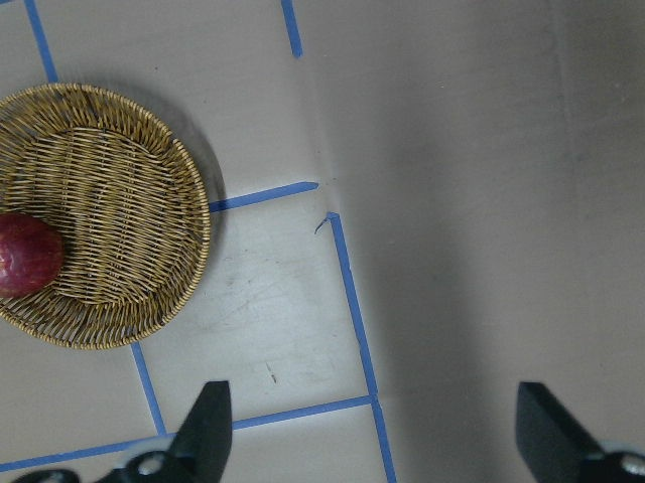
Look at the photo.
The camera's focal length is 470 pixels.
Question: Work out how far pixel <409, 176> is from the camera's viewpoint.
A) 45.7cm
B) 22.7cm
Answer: A)

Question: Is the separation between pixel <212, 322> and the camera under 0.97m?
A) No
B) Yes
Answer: B)

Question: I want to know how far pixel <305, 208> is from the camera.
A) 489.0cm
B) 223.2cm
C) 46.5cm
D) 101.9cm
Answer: C)

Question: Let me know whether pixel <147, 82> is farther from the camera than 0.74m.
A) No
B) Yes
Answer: A)

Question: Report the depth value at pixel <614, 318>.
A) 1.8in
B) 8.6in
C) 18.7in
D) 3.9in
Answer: C)

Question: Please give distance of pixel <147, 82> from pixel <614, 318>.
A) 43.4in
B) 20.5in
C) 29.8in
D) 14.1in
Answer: B)

